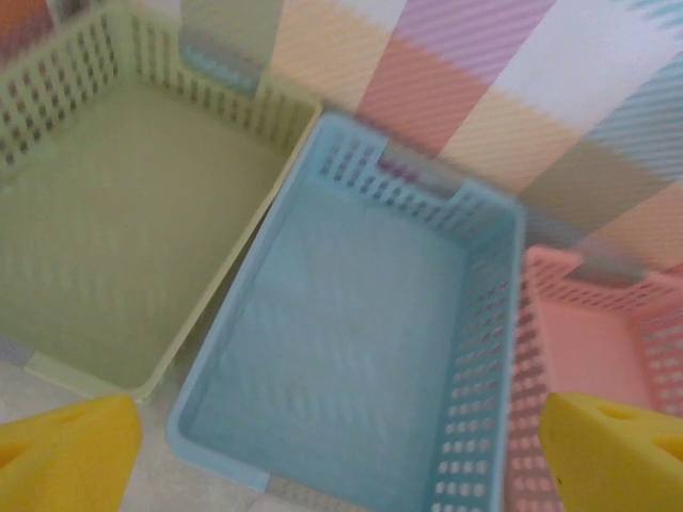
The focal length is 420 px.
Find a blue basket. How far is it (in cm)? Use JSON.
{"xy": [349, 376], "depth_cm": 35.3}
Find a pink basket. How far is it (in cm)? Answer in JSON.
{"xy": [601, 325], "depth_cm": 46.4}
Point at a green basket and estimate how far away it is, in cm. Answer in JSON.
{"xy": [143, 171], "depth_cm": 38.5}
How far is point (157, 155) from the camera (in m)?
0.398
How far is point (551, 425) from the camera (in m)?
0.090
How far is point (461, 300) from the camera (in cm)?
42.0
